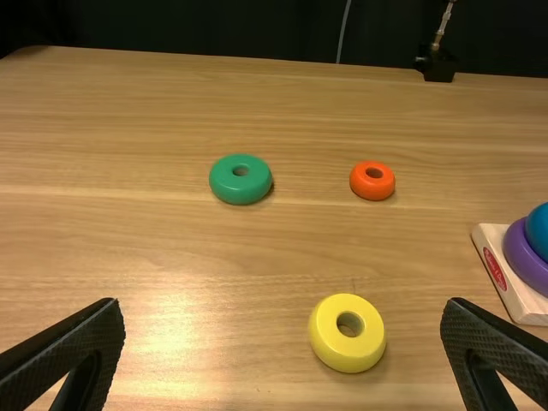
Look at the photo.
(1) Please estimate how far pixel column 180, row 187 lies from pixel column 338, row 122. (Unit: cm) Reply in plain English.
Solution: Estimated: 22.0 centimeters.
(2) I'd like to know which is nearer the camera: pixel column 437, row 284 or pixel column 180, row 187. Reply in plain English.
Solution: Pixel column 437, row 284 is closer.
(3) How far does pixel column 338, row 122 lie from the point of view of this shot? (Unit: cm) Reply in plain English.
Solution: Maybe 42.6 centimeters.
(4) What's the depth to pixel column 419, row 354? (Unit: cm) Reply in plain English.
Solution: The depth is 21.4 centimeters.
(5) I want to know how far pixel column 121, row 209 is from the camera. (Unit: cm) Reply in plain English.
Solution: Estimated at 29.2 centimeters.
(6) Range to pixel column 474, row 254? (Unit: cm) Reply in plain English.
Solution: Around 27.9 centimeters.
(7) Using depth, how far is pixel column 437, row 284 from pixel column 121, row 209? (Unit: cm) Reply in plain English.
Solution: It comes to 26.8 centimeters.
